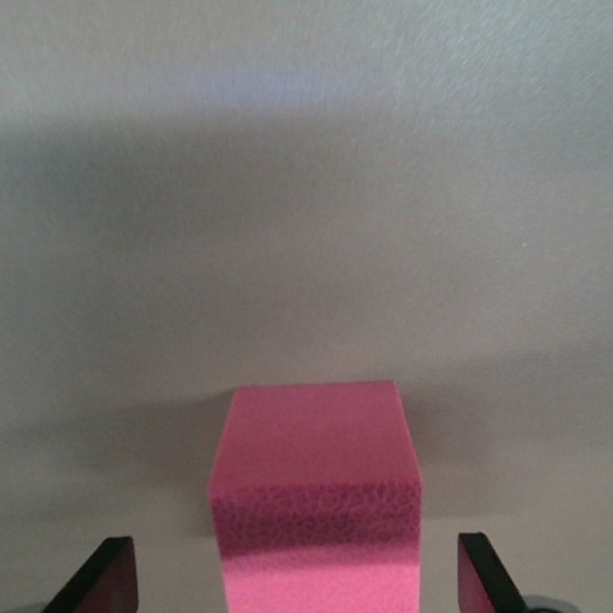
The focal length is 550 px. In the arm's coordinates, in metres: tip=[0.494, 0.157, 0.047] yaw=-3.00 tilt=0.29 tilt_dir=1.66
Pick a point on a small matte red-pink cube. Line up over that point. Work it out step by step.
Small matte red-pink cube: pixel (316, 510)
Going straight down, the gripper lands at: (298, 541)
Error right in the image ≈ 0.006 m
Error up in the image ≈ 0.018 m
Image right, in the arm's axes = (cos(yaw), sin(yaw)) = (cos(-3.00), sin(-3.00)) = (-0.990, -0.141)
Image up, in the arm's axes = (-sin(yaw), cos(yaw)) = (0.141, -0.990)
Move = error right × image right + error up × image up = 0.006 × (-0.990, -0.141) + 0.018 × (0.141, -0.990) = (-0.003, -0.019) m
Target = tip + move = (0.494, 0.157) + (-0.003, -0.019) = (0.491, 0.138) m
Distance to move = √((-0.003)² + (-0.019)²) = 0.019 m
Lined up before moving (within 0.02 m)? 0.019 < 0.02, so yes
